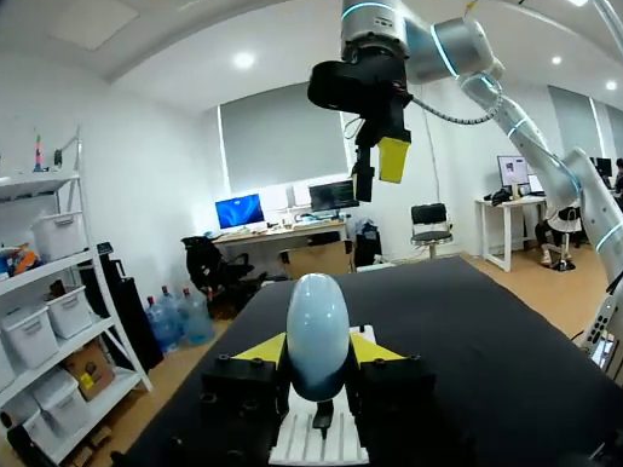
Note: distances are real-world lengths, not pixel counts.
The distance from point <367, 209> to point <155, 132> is 2.55 m.
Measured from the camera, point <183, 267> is 2.50 m away.
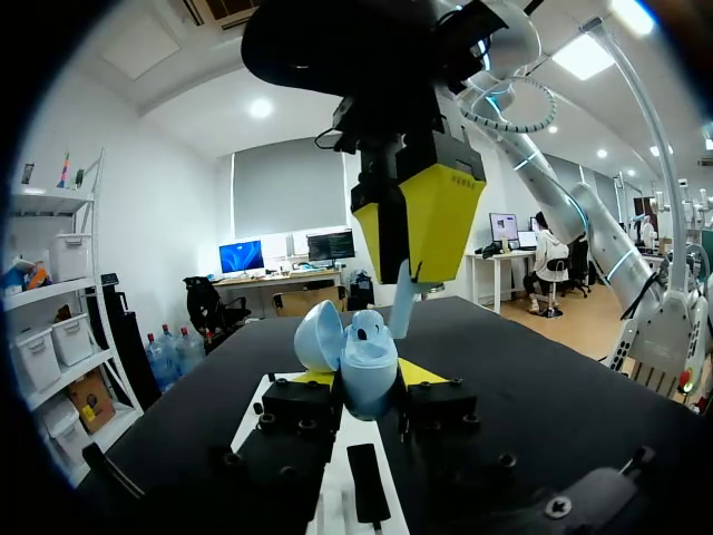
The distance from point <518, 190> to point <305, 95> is 3.00 m.
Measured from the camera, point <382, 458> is 0.16 m away.
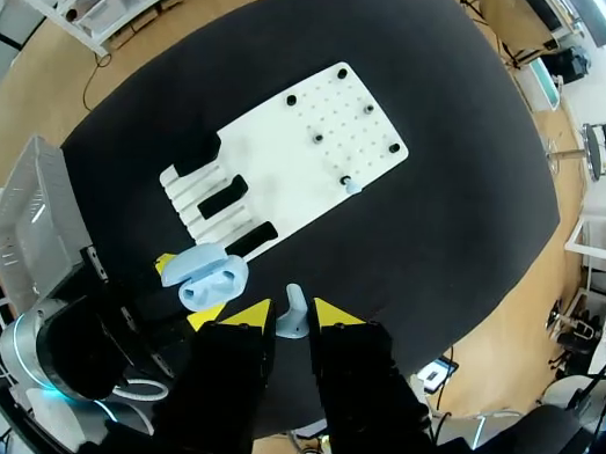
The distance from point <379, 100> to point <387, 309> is 0.29 m.
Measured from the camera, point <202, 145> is 0.25 m away.
